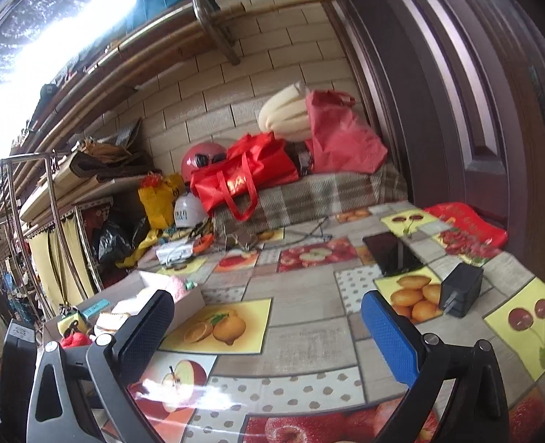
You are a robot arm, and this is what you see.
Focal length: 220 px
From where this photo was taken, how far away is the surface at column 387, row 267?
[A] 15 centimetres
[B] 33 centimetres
B
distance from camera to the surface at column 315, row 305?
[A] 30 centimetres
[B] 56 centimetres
A
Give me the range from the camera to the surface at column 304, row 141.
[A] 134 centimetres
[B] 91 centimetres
B
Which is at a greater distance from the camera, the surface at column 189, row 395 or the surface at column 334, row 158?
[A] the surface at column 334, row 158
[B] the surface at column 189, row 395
A
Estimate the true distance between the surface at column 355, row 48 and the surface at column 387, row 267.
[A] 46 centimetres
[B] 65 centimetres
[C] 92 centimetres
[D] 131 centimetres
C
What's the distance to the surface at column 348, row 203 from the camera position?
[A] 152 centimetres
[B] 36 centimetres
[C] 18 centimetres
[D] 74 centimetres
D
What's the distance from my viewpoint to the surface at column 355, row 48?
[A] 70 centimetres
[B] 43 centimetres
A
